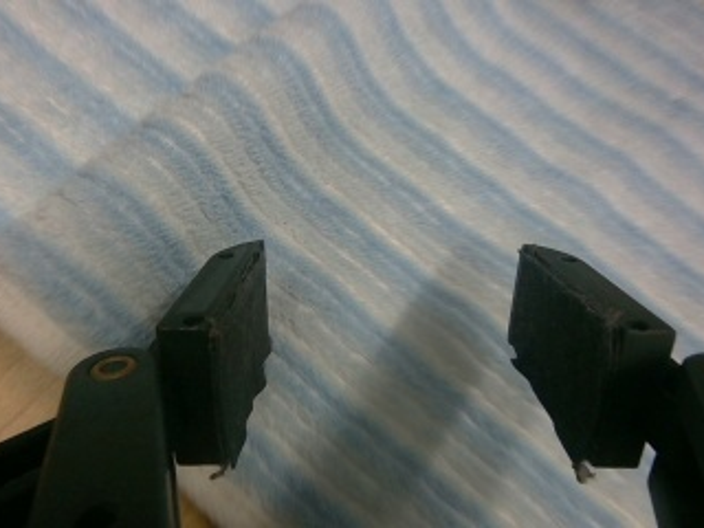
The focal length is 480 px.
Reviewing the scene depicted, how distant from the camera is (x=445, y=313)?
12.8 cm

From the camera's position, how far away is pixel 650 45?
18.1 centimetres

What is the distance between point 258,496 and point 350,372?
1.36 inches

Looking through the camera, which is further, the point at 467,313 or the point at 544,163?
the point at 544,163

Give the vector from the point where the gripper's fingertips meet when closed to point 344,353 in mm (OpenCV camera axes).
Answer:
(-11, 15, 7)

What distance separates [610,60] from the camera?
175 mm

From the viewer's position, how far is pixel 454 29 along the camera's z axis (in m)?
0.167

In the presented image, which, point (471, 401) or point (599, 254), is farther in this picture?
point (599, 254)

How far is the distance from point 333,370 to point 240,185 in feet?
0.187

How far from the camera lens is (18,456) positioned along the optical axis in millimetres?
62

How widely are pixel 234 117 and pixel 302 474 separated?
97mm

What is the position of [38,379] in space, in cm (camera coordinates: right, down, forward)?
(-7.1, 2.6, 10.7)

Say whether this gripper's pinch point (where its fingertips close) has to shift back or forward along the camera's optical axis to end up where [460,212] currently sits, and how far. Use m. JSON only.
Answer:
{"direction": "forward", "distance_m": 0.027}

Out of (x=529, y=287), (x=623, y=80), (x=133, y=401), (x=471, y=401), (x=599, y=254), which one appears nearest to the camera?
(x=133, y=401)

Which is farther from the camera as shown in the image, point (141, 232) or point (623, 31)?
point (623, 31)

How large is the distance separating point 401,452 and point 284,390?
33 mm

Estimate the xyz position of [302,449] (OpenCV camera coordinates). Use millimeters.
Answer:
(-11, 43, 110)

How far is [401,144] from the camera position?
147 mm

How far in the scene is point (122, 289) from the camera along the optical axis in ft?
0.345

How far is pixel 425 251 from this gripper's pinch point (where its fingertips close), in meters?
0.026

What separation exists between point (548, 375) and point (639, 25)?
16.6cm

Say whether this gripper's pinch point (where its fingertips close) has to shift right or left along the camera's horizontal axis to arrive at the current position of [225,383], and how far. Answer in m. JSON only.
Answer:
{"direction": "left", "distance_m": 0.028}

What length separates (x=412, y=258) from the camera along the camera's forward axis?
0.437ft

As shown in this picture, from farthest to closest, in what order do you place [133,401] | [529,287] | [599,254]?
[599,254], [529,287], [133,401]

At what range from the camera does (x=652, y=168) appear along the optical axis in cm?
15.9

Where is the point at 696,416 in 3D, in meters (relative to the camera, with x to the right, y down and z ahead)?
(0.044, 0.020, 0.061)

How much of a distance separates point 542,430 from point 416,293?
4.5 centimetres
